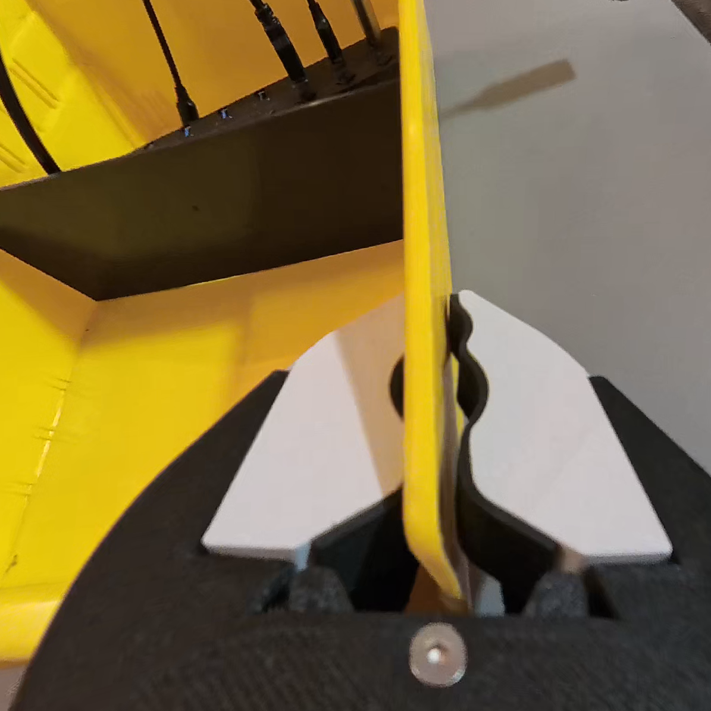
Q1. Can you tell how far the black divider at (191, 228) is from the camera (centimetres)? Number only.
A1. 21.1

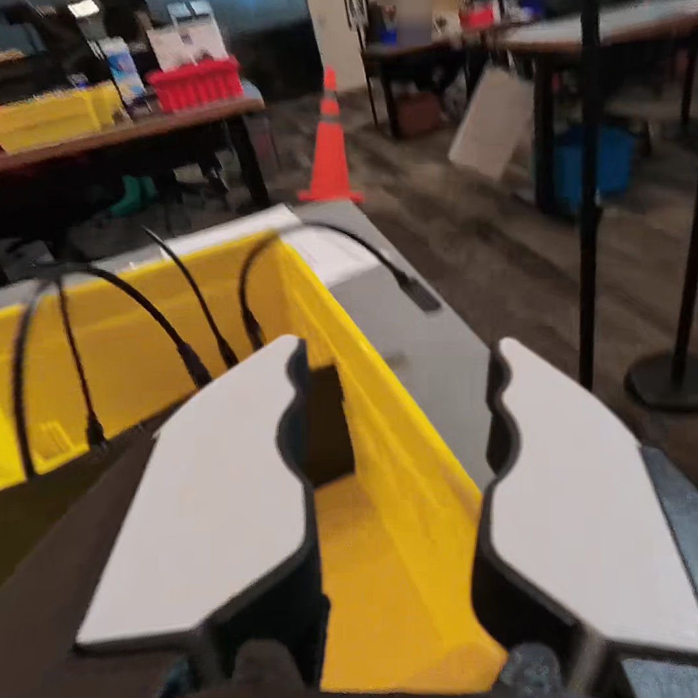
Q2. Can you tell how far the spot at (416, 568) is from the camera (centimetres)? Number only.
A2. 21.8

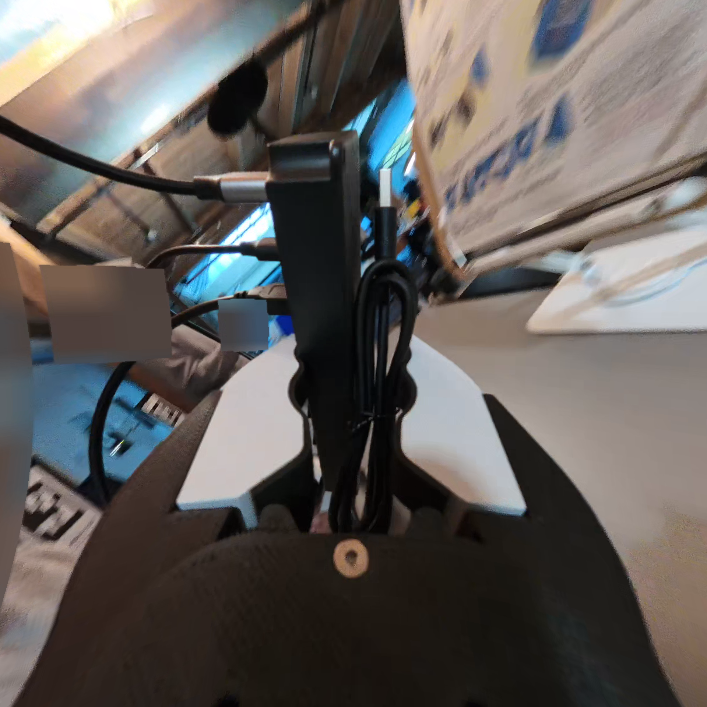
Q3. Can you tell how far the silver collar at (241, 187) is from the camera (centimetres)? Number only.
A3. 9.7

